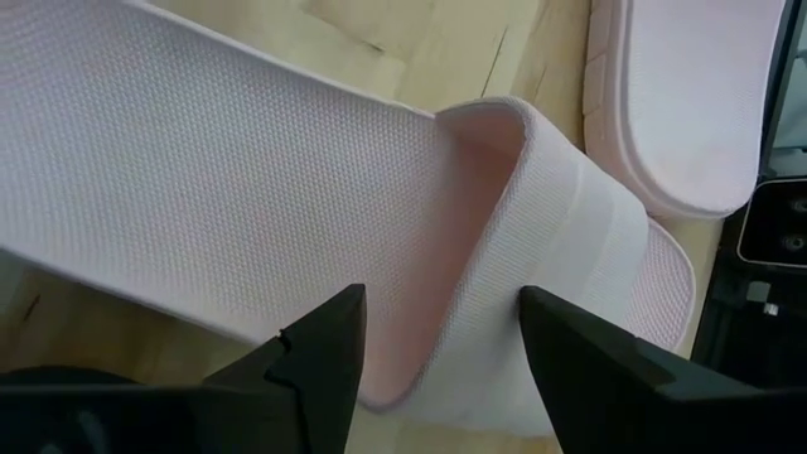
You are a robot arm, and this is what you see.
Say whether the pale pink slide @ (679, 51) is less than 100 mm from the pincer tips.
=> No.
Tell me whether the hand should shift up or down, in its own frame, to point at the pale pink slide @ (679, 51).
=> Up.
